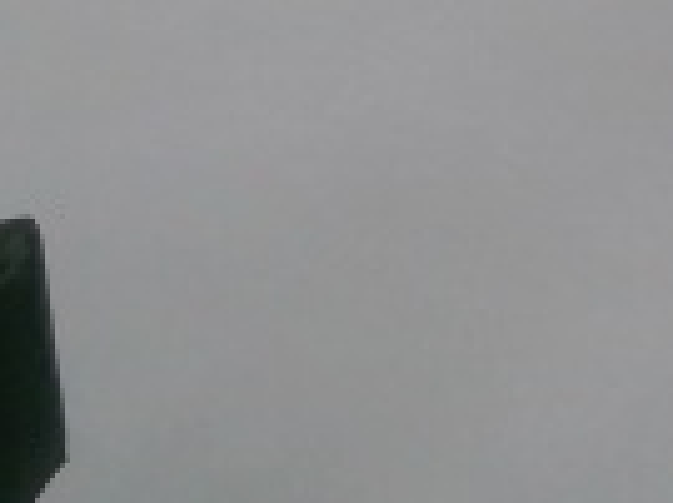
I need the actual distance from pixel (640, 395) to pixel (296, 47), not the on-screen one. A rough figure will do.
About 7 inches
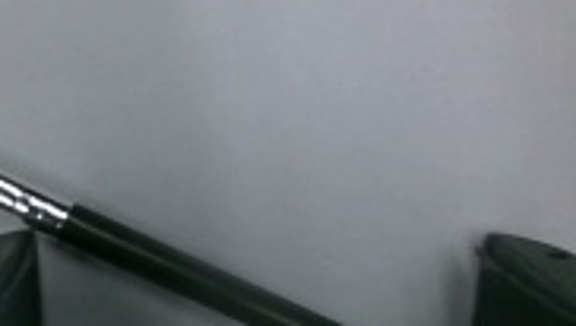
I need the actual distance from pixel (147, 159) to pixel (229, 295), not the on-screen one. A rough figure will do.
About 1 inch
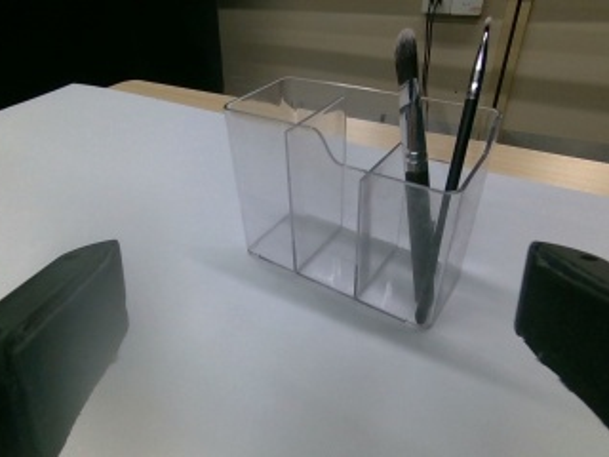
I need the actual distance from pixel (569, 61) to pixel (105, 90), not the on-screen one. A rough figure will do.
About 49 inches
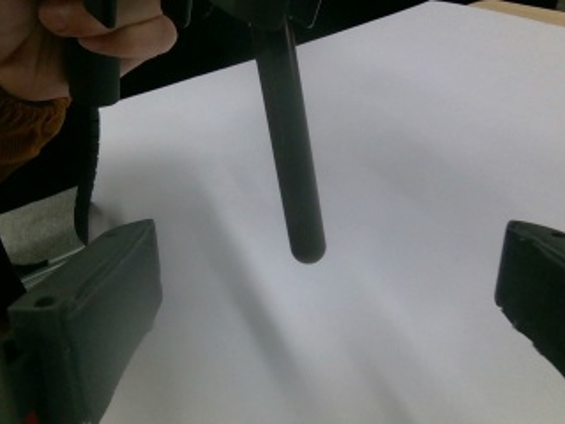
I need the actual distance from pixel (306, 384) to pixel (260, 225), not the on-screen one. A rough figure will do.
About 4 inches
